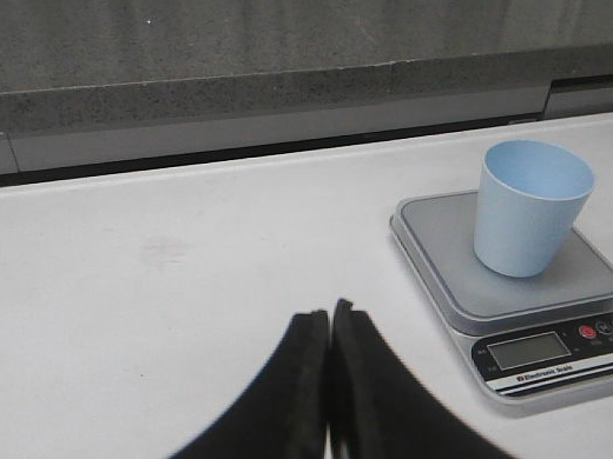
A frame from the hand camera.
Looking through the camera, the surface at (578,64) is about 0.661 meters away.
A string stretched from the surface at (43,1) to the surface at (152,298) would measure 0.446 meters.
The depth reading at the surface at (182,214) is 0.542 meters.
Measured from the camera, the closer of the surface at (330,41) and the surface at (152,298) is the surface at (152,298).
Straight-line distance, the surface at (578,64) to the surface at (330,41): 0.291 meters.
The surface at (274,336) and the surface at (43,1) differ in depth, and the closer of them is the surface at (274,336).
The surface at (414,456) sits 0.067 meters from the camera.
